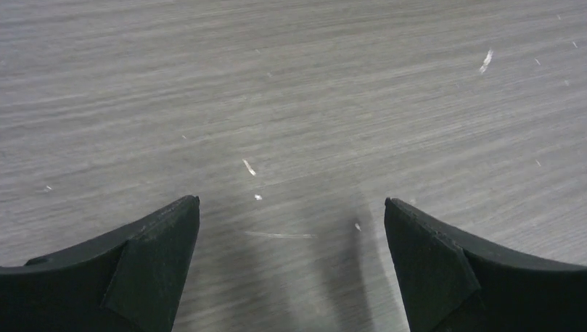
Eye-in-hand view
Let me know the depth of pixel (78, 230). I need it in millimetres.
Approximately 156 millimetres.
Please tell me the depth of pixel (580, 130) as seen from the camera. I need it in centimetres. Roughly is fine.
It's roughly 21 centimetres from the lens.
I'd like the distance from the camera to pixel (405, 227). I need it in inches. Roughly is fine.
The depth is 5 inches.
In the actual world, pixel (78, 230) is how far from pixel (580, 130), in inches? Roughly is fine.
~12 inches
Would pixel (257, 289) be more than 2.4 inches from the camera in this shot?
yep
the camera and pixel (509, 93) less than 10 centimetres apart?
nope
